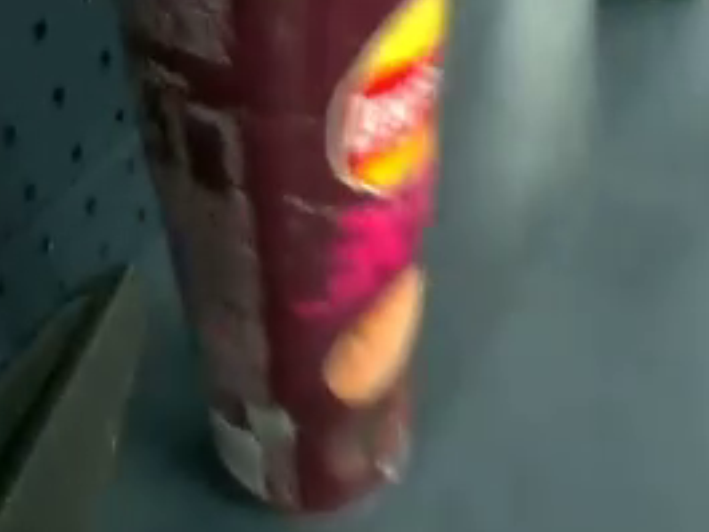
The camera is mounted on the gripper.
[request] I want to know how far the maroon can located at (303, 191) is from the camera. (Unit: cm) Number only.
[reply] 23.7
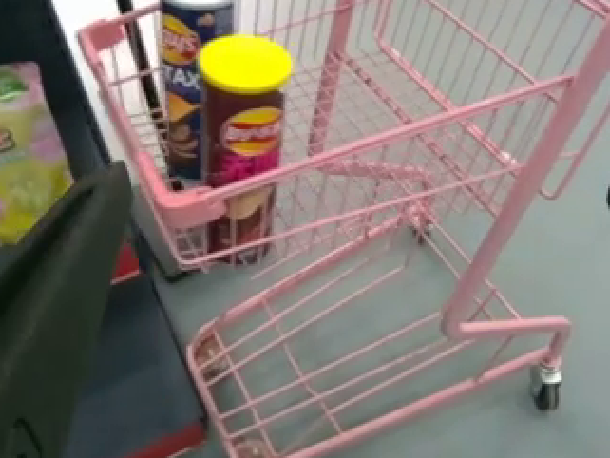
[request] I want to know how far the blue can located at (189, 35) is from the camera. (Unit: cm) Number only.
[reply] 55.2
